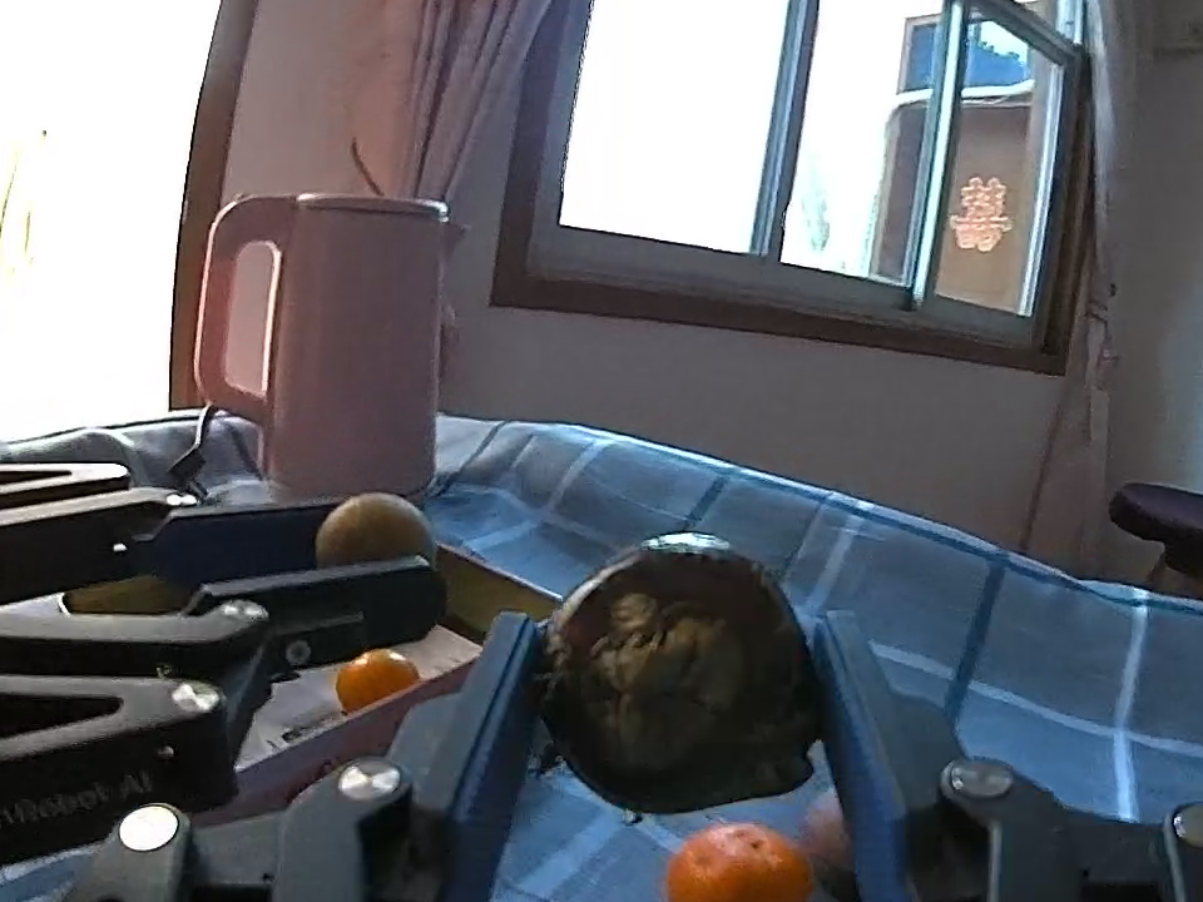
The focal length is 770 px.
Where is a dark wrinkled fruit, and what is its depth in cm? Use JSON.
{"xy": [682, 697], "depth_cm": 9.8}
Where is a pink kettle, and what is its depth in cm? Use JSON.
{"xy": [341, 402], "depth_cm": 50.6}
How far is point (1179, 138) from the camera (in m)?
2.115
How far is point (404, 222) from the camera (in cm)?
49.7
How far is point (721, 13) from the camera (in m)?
1.473
